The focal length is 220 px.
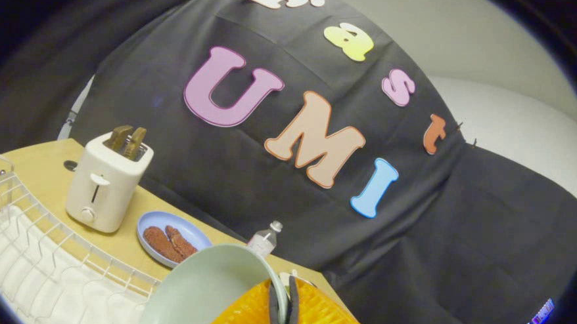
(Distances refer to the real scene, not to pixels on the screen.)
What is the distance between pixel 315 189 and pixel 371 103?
541mm

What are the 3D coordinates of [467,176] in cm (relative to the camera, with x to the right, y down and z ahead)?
(121.7, 4.9, 108.9)

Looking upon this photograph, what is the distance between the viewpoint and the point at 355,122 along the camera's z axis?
90.2 centimetres

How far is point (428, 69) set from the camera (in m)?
2.353

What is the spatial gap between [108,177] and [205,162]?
1.456 feet

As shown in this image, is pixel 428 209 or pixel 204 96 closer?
pixel 204 96

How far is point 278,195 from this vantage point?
82.0cm

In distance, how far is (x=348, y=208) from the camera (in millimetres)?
918

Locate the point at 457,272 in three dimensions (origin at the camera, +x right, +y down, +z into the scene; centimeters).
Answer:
(92.1, 61.9, 72.4)

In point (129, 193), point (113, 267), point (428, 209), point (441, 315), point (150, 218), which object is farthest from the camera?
point (428, 209)

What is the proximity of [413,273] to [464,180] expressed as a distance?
791 mm

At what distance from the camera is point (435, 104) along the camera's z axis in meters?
1.123

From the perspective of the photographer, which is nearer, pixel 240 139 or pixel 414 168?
pixel 240 139

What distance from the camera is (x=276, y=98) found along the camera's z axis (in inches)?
30.72

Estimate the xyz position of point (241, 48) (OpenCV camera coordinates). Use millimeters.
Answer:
(-175, -518, 714)

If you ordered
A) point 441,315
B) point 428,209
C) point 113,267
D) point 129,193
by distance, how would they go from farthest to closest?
point 428,209, point 441,315, point 129,193, point 113,267

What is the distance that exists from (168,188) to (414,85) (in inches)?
54.43

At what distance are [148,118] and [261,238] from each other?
2.003ft

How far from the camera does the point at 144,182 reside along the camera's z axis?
668 millimetres

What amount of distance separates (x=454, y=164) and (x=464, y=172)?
101 millimetres

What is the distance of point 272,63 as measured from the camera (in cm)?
75.8

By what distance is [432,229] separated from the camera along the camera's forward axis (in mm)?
1007

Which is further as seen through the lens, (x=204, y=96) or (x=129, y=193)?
(x=204, y=96)
